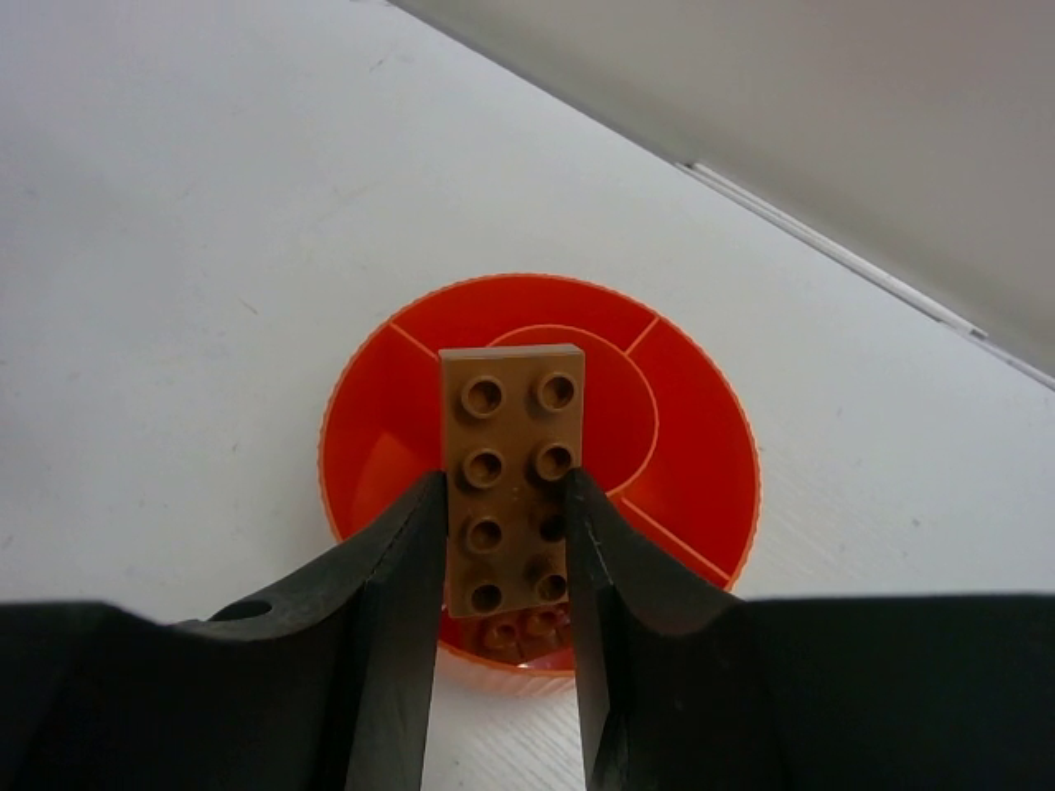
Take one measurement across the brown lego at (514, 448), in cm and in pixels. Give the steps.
Actual size ≈ 6.3 cm
Endpoints: (512, 346), (519, 608)
Size in the image = √((519 − 512)² + (608 − 346)²) = 262 px
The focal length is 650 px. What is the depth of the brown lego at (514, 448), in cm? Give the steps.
Depth = focal length × actual size / size in the image = 650 × 6.3 / 262 = 15.6 cm
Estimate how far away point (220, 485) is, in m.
0.29
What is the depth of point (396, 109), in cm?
44.2
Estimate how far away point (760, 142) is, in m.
0.44
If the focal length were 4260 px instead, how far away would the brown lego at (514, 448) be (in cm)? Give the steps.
Depth = focal length × actual size / size in the image = 4260 × 6.3 / 262 = 102.4 cm
